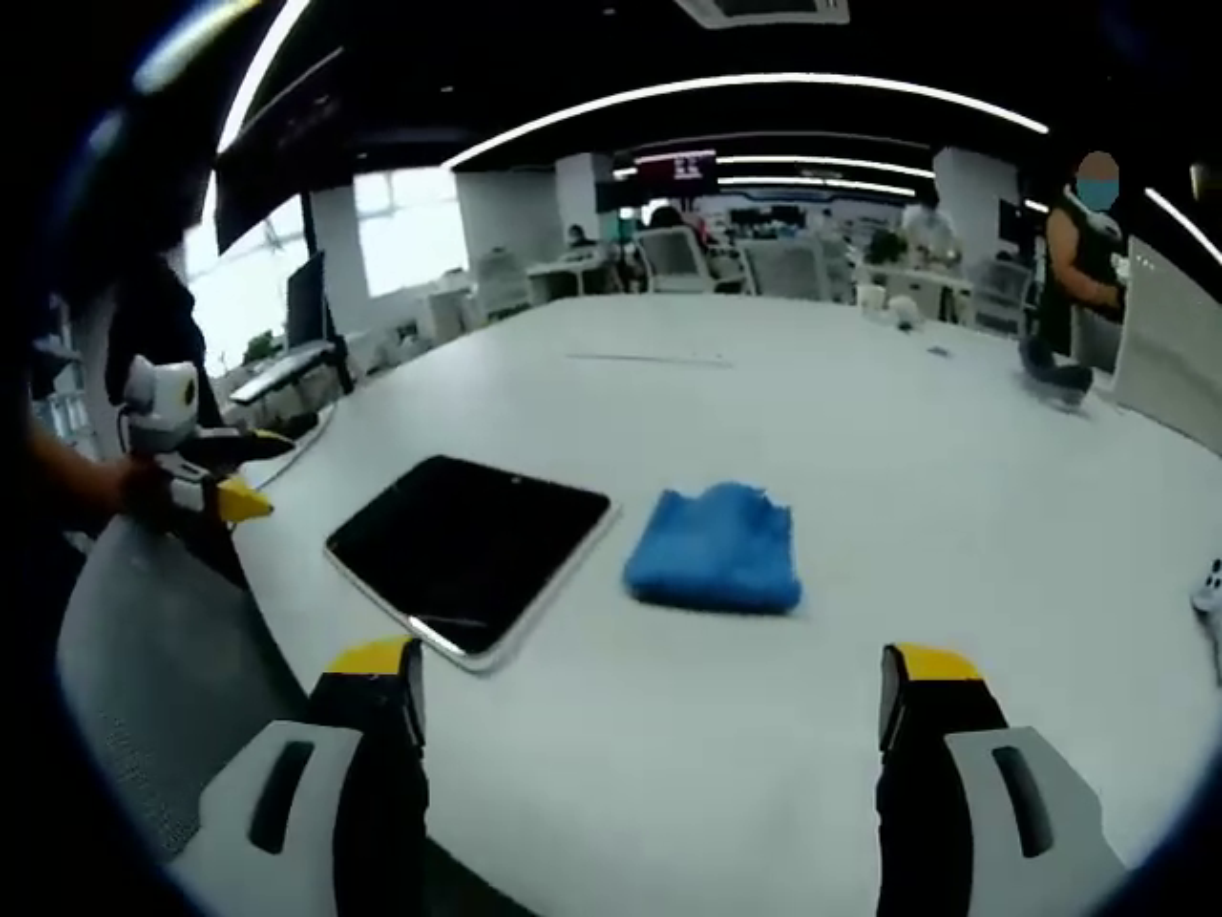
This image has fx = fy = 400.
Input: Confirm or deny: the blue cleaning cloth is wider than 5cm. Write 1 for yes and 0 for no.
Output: 1
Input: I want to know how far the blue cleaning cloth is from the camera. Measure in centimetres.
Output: 22.0cm
